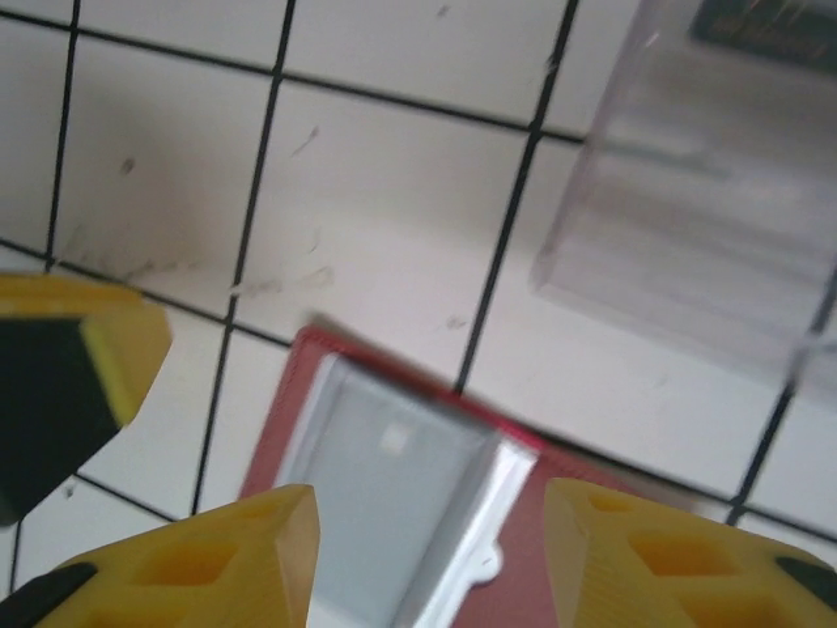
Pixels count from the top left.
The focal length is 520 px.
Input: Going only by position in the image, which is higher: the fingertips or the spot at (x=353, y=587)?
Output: The fingertips are higher in the image.
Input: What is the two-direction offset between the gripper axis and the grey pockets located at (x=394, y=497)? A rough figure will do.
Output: Go 1 cm left and 8 cm down.
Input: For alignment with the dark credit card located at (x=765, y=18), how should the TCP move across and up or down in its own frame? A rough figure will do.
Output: Move 10 cm right and 8 cm up.
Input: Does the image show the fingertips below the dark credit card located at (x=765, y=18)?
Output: Yes.
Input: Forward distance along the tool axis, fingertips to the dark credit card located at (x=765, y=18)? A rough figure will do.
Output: Approximately 10 cm.
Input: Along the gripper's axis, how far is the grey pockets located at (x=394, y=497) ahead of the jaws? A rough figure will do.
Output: I'd say 8 cm.
